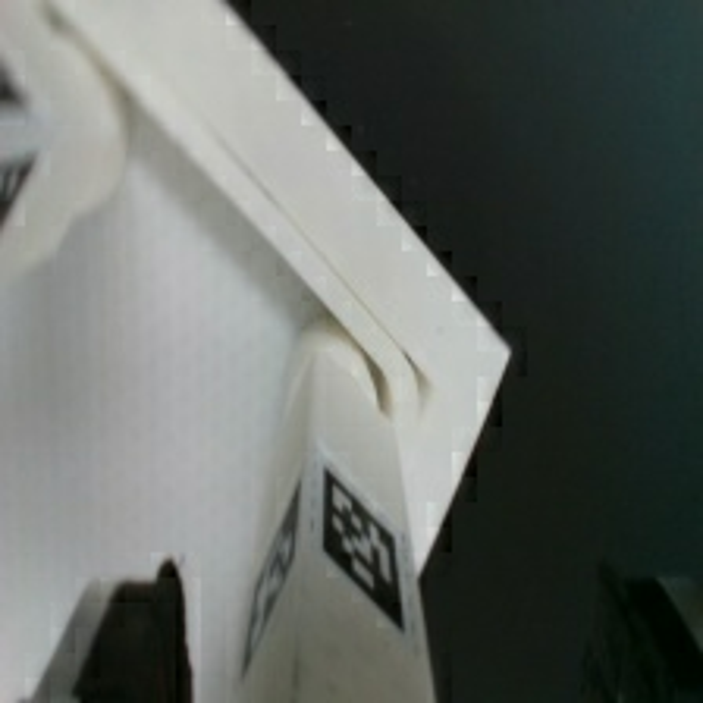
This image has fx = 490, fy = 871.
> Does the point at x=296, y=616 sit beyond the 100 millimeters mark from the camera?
Nope.
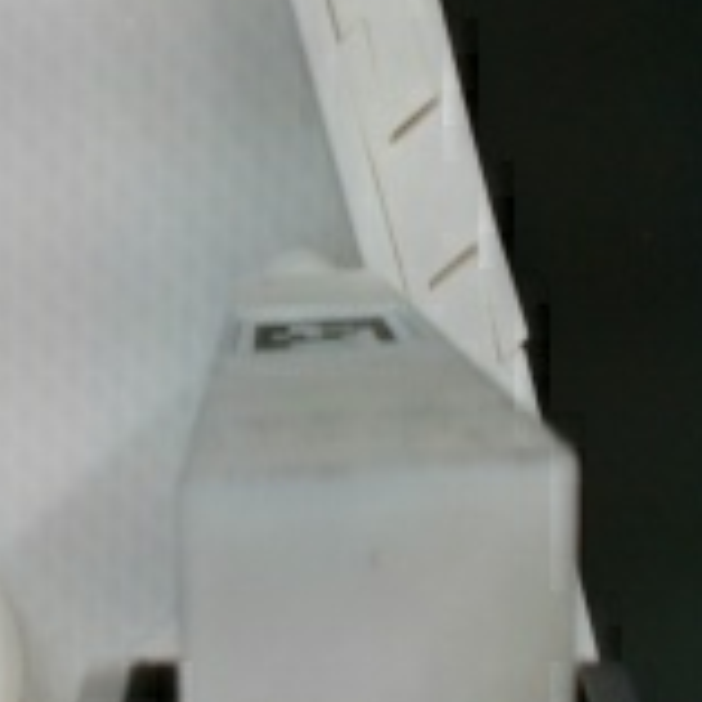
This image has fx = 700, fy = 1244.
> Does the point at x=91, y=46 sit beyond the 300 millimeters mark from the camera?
Nope.
